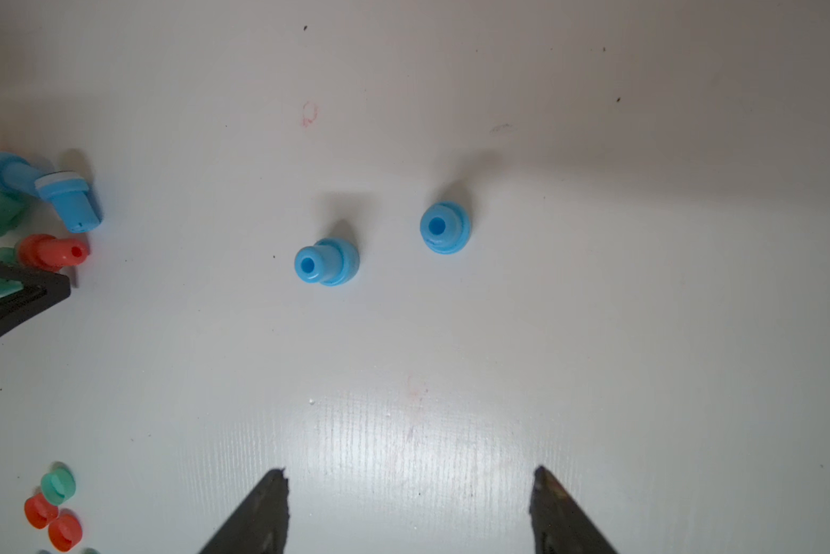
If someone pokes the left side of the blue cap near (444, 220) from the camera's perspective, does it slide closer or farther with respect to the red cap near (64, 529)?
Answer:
Farther.
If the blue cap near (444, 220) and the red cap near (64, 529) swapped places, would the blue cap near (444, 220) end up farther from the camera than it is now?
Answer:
Yes.
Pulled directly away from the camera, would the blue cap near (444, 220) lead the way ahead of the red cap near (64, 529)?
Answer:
No.
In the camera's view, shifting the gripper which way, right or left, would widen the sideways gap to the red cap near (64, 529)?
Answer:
Right.
